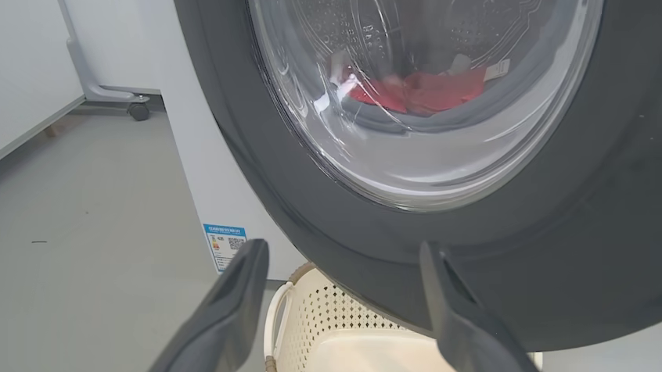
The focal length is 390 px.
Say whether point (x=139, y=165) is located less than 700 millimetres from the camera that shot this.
No.
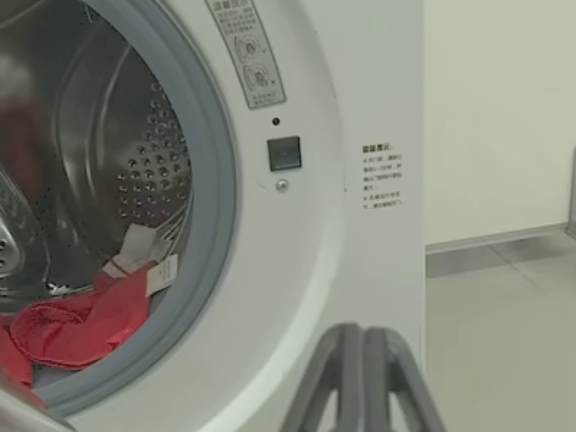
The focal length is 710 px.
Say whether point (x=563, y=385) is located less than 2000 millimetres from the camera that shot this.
Yes.
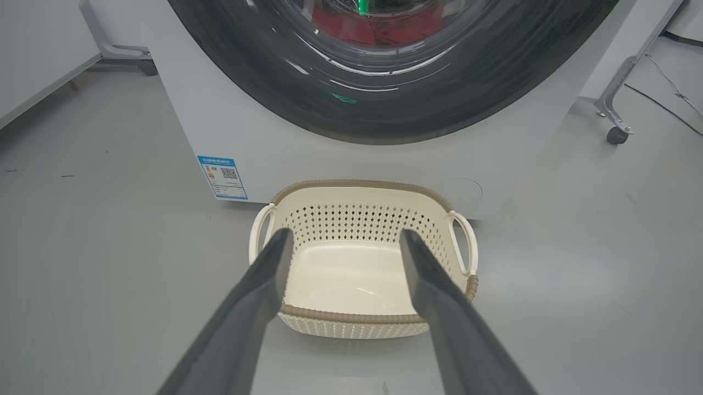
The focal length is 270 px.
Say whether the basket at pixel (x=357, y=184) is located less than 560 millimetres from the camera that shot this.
Yes.
